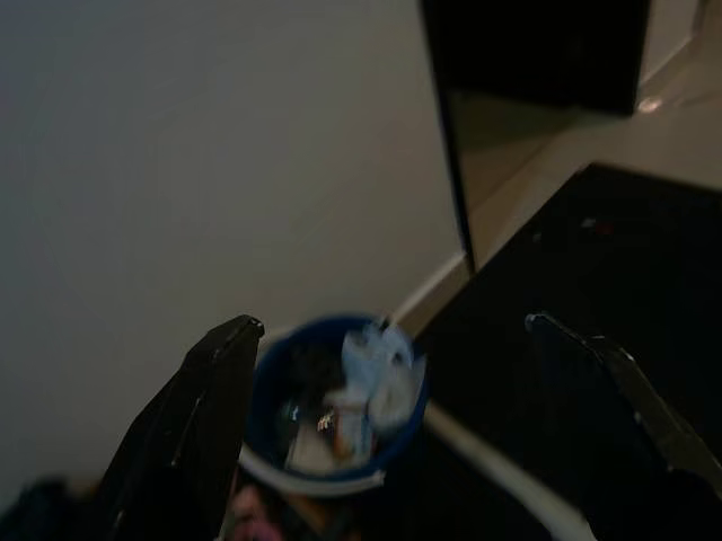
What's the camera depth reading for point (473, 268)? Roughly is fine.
About 1137 millimetres

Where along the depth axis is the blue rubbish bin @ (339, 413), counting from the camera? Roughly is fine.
About 736 millimetres

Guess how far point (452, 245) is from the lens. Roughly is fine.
About 1058 millimetres

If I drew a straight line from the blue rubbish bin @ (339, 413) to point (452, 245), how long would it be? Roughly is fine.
About 493 millimetres

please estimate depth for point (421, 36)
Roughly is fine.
About 794 millimetres

